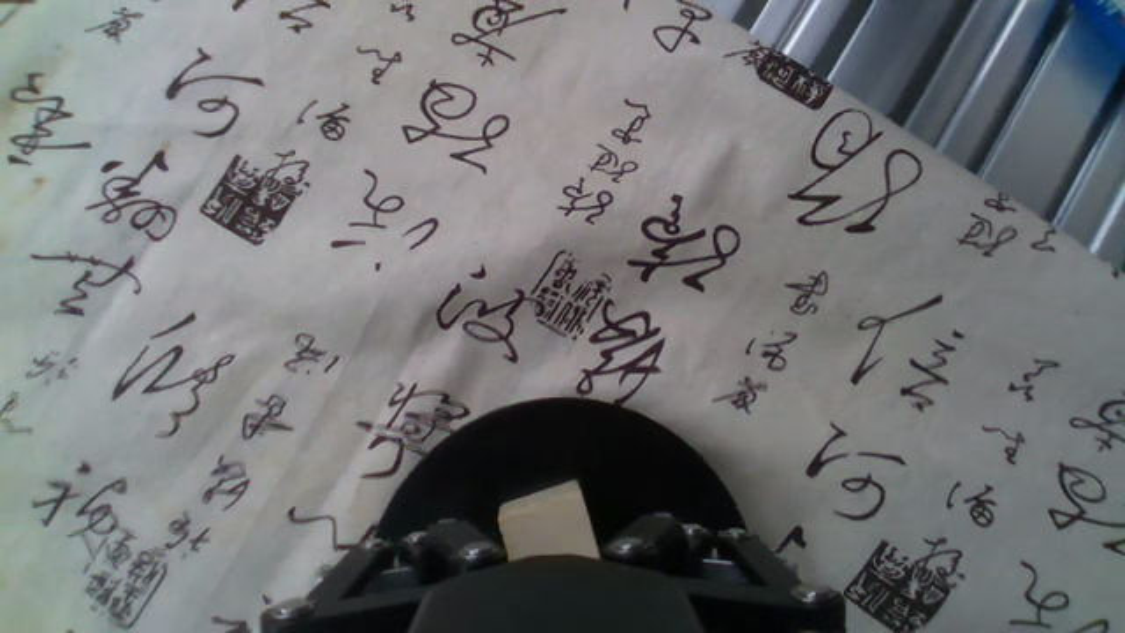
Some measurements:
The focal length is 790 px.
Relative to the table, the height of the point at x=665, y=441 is 1.5 centimeters.
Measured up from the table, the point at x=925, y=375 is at 0.0 centimeters.
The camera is 32.3 centimeters above the table.
